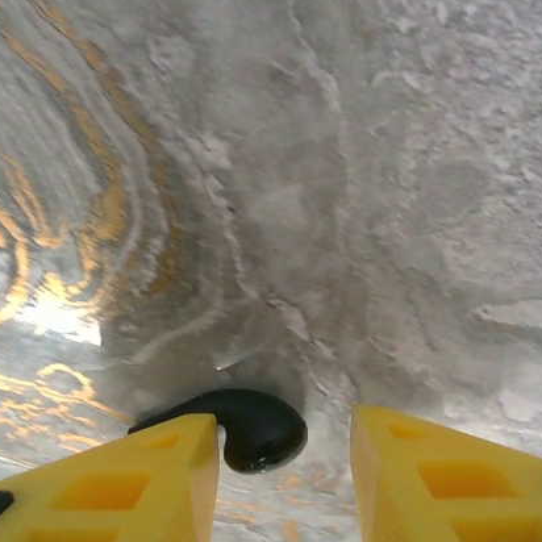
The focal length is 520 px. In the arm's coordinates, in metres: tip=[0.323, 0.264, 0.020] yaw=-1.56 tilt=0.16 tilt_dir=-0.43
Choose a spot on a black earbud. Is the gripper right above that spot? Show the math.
Black earbud: pixel (266, 429)
Where the gripper would land: (283, 431)
Offset right in the picture ≈ -0.003 m
Offset up in the picture ≈ 0.000 m
Picture right, in the arm's axes = (cos(yaw), sin(yaw)) = (cos(-1.56), sin(-1.56)) = (0.011, -1.000)
Picture up, in the arm's axes = (-sin(yaw), cos(yaw)) = (1.000, 0.011)
Move = offset right × picture right + offset up × picture up = -0.003 × (0.011, -1.000) + 0.000 × (1.000, 0.011) = (0.000, 0.003) m
Target = tip + move = (0.323, 0.264) + (0.000, 0.003) = (0.323, 0.267) m
Distance to move = √(0.000² + 0.003²) = 0.003 m
Lined up (within 0.02 m)? 0.003 < 0.02, so yes
